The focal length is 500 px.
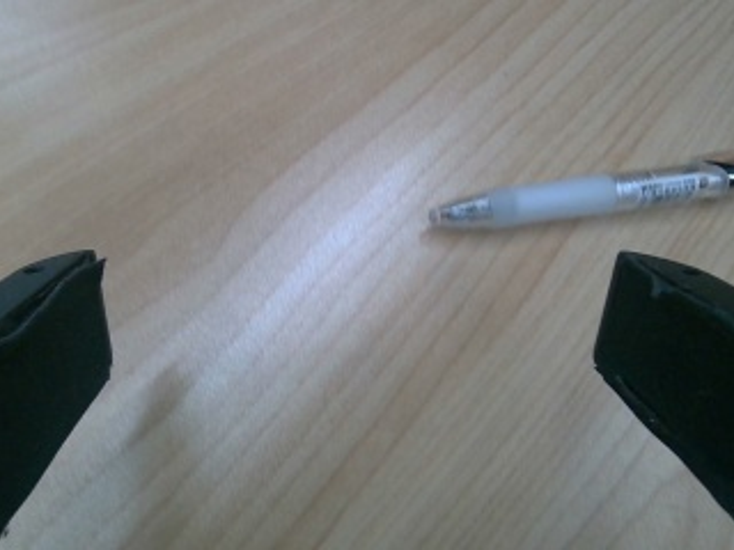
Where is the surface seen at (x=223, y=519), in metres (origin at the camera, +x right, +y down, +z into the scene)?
(-0.032, 0.054, 0.106)

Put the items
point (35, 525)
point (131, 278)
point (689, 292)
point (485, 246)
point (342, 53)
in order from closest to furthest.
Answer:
point (689, 292) → point (35, 525) → point (131, 278) → point (485, 246) → point (342, 53)

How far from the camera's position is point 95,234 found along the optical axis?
129 millimetres

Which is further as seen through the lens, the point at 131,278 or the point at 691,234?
the point at 691,234

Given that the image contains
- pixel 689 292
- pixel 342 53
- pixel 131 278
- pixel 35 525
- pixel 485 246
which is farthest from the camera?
pixel 342 53

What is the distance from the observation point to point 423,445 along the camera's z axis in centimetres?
12.0

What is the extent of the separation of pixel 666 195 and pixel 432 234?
0.236 ft

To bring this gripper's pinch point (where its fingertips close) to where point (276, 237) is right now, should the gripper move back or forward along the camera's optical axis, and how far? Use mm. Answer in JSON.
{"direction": "forward", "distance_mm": 23}

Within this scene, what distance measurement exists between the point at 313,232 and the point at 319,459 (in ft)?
0.198

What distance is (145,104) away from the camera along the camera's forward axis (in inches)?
5.89

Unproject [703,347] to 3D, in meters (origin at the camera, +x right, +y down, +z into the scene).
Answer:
(0.046, 0.010, 0.072)

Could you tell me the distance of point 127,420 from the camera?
11.1 centimetres

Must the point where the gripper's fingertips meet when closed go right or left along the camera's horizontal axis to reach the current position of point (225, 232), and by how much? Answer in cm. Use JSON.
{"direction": "left", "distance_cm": 3.8}

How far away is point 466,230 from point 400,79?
0.198 ft

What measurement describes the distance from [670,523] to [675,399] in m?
0.065

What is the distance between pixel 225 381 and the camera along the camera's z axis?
119 millimetres

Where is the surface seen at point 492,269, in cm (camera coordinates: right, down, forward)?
(3.5, -0.2, 14.4)

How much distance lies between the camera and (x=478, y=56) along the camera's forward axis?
180 mm

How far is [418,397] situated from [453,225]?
0.049 m

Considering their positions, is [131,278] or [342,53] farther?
[342,53]

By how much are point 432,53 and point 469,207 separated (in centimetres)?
6.9

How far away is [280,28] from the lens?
17.2 centimetres

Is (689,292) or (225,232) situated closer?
(689,292)

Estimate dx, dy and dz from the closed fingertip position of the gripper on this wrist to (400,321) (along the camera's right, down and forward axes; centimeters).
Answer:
(0.9, 0.5, 1.9)

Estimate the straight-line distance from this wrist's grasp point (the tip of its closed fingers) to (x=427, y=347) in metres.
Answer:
0.026

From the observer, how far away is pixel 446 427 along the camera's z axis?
4.84 inches

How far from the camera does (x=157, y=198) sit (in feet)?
0.448
